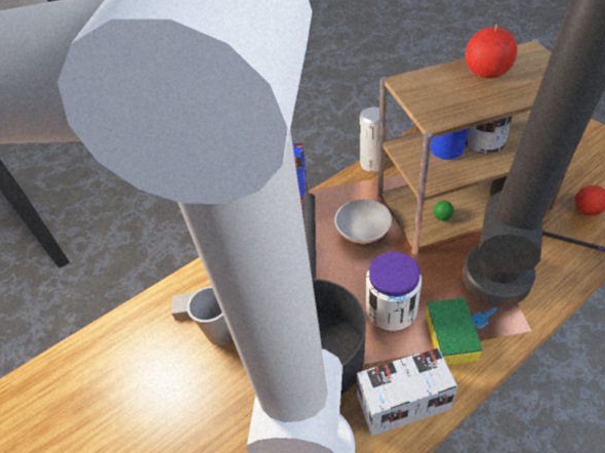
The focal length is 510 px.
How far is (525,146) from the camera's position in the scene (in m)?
0.655

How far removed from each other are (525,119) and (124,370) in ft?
2.773

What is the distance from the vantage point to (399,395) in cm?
68.3

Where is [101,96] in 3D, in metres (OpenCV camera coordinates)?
(-0.086, -0.055, 0.228)

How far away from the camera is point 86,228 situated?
2.029 metres

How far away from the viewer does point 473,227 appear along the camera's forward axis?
96.4 centimetres

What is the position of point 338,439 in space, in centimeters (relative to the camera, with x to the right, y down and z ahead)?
(5.1, 29.5, 69.6)

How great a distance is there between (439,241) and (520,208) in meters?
0.249

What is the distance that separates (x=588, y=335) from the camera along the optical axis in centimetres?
150.7

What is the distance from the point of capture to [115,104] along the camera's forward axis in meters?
0.230

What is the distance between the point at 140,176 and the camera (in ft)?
0.858

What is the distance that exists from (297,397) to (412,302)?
0.351 metres

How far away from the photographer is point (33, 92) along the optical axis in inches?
11.06

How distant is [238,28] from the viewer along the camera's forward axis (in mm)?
212

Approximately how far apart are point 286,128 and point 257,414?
0.415 meters

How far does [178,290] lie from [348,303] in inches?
12.76

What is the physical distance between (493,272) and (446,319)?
0.116 m

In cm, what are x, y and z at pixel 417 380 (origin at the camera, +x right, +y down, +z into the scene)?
(16.0, 21.4, 69.4)
